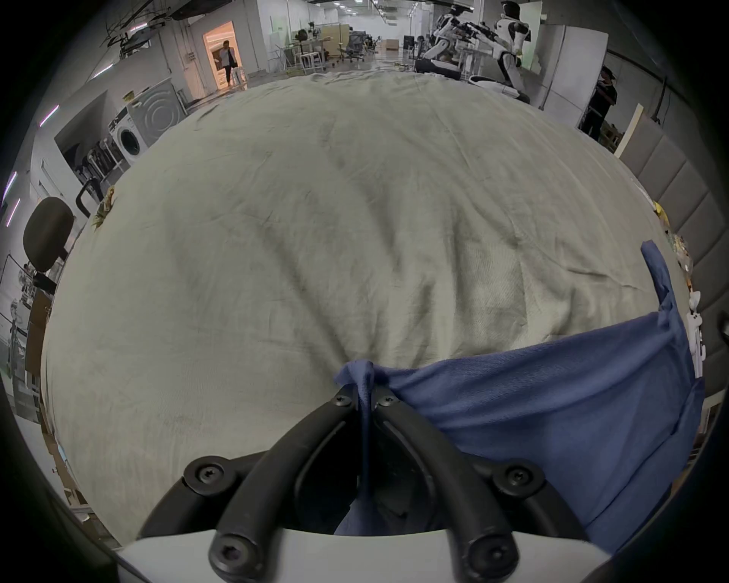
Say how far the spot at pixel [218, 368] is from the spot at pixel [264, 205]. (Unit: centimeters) Somewhere around 11.7 cm.
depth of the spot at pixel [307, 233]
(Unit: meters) About 0.129 m from the camera.
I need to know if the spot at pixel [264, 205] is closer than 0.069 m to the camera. Nope.
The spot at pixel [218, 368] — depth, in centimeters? It's 9.8 cm away.
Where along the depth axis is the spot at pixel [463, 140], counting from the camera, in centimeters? The depth is 19.1 cm.
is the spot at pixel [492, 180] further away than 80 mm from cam Yep.
